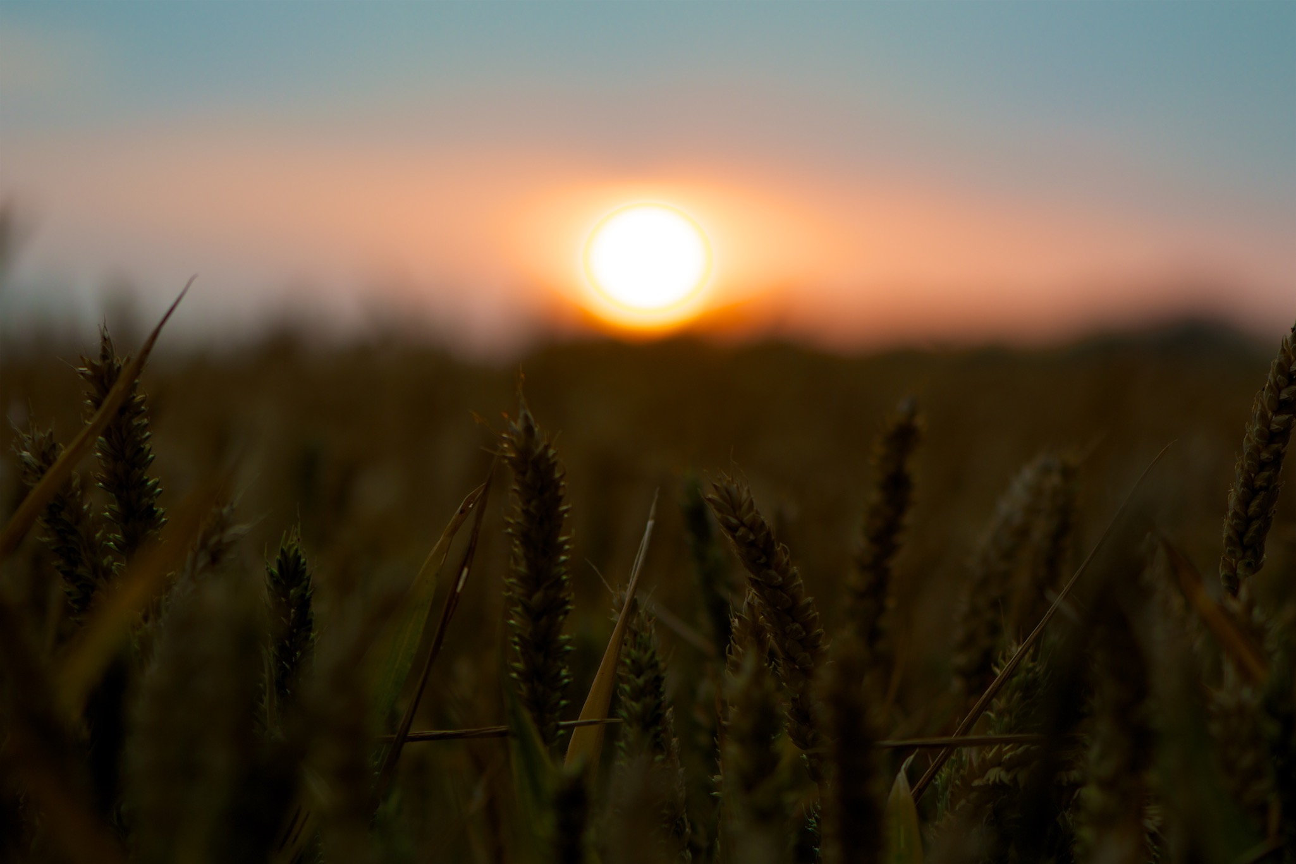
How far away from the viewer does the golden wheat ear @ [883, 531] sit in centimeters? 41.2 cm
how far away is the wheat stalk @ [776, 608] from the camera in this shot
Measure in centimeters. 28.7 cm
For the spot at [1126, 613] and the spot at [284, 646], which is farther from the camera? the spot at [284, 646]
How far away from the viewer does the dry grass blade @ [1033, 636] sit in centimeters? 29.5 cm
What's farther from the viewpoint: the green wheat ear @ [538, 572] or the spot at [846, 736]? the green wheat ear @ [538, 572]
How far does the spot at [542, 535] lie from the point of view of this shot in centimeters? 28.7 cm
